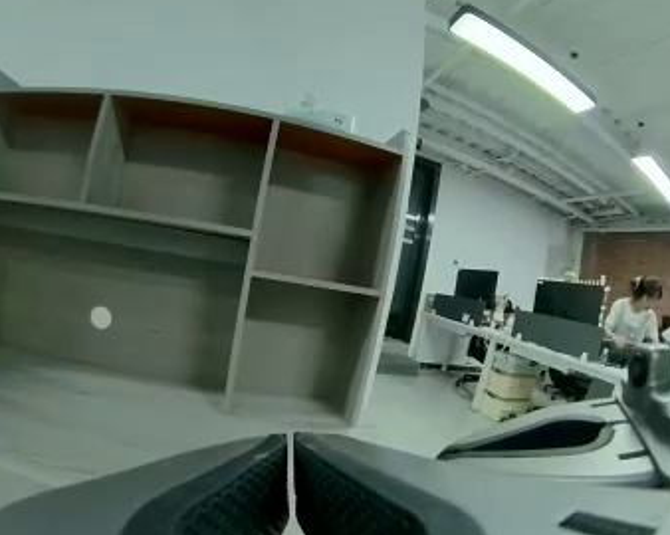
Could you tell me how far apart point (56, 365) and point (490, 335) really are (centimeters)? Around 301.4 cm.
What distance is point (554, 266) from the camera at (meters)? Around 4.513 m.
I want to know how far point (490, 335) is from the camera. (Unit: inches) Around 103.7 in.
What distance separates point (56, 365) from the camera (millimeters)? Around 437 mm.
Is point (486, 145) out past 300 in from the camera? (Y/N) N.
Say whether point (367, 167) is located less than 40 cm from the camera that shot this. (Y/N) N.
